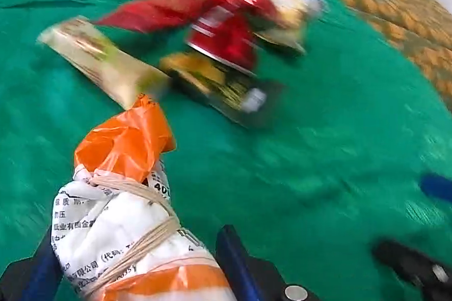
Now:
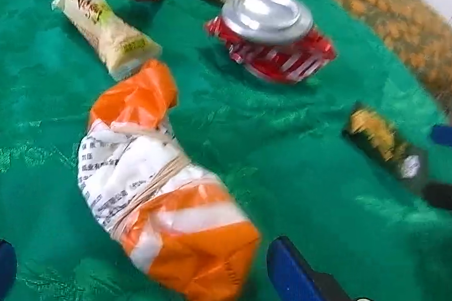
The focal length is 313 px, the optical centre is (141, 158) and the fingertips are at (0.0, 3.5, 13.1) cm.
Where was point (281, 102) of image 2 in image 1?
[308, 163]
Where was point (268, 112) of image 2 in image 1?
[292, 177]
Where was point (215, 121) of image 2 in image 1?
[229, 191]
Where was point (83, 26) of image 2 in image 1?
[83, 64]
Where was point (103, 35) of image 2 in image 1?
[110, 75]
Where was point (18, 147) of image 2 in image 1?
[11, 211]
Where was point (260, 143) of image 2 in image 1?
[280, 218]
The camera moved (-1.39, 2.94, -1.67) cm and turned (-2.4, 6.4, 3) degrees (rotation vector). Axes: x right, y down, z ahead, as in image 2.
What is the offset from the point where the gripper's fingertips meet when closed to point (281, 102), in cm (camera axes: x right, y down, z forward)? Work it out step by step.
In image 1: (308, 163)
Lens distortion: too large to triangulate
Depth by eye ≈ 19.8 cm
Right of the camera ≈ 9.6 cm
Down from the camera ≈ -3.9 cm
From the fingertips = (right, down, depth) − fingertips = (9.6, -3.9, 19.8) − (0.0, 3.5, 13.1) = (9.6, -7.4, 6.7) cm
Is that point where the fingertips would close? no
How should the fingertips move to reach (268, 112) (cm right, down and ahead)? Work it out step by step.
In image 1: (292, 177)
Lens distortion: too large to triangulate
Depth by eye ≈ 18.9 cm
Right of the camera ≈ 8.2 cm
Down from the camera ≈ -3.0 cm
From the fingertips = (right, down, depth) − fingertips = (8.2, -3.0, 18.9) − (0.0, 3.5, 13.1) = (8.2, -6.5, 5.8) cm
Is that point where the fingertips would close? no
